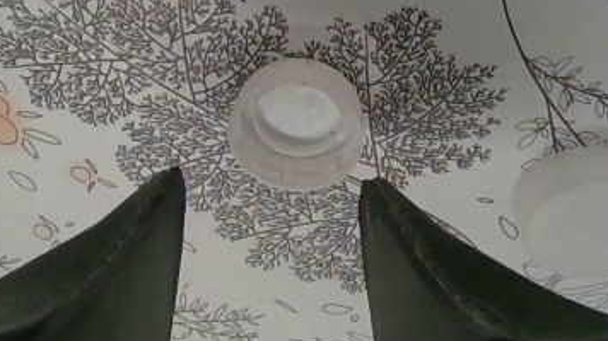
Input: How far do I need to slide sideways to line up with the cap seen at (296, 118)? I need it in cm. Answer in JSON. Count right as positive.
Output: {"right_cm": 0.6}
